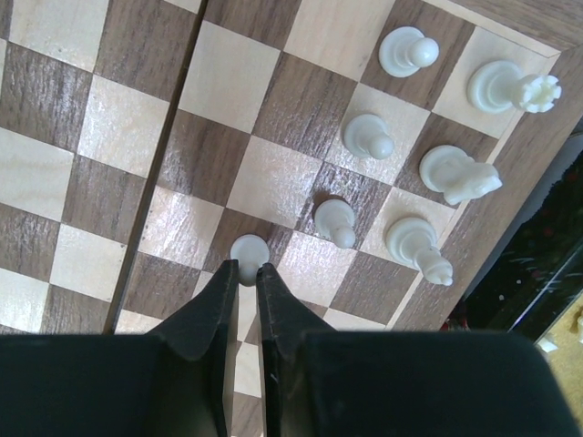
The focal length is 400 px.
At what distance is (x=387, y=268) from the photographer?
175 millimetres

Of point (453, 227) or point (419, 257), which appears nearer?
point (419, 257)

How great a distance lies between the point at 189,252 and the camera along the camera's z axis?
6.36 inches

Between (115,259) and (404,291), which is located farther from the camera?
(404,291)

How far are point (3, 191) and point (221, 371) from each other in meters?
0.131

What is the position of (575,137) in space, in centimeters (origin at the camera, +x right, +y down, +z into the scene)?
(12.3, -3.5, 18.3)

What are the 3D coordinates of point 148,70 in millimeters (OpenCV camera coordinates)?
(-50, -52, 133)

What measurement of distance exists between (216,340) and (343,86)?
0.104 meters

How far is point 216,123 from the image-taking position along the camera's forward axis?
14.3 cm

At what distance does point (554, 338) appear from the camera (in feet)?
0.738

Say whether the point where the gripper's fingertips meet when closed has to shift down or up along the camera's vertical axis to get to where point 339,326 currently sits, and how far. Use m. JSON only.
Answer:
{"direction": "down", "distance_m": 0.030}

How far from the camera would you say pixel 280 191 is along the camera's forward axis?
0.511 ft

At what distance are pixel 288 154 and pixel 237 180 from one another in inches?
0.87

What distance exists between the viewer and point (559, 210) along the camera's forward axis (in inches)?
6.71

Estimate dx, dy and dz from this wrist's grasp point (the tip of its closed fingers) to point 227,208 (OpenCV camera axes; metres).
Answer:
(-0.008, -0.024, 0.008)

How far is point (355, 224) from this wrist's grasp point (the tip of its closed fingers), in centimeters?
4.9

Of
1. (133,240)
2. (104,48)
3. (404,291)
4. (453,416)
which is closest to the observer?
(453,416)

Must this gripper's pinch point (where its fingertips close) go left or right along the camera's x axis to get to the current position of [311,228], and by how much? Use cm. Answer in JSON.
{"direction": "right", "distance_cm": 2.5}

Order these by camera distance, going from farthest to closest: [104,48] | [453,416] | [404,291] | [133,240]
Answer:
[404,291], [133,240], [104,48], [453,416]

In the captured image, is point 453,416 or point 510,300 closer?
point 453,416

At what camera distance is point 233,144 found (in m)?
0.147

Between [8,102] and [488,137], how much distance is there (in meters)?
0.179

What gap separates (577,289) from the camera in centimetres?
15.2

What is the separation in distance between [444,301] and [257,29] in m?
0.140

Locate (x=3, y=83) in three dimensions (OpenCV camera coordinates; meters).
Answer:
(-0.102, -0.048, 0.130)

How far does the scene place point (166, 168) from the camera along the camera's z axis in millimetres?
147

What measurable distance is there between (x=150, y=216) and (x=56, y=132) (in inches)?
1.82
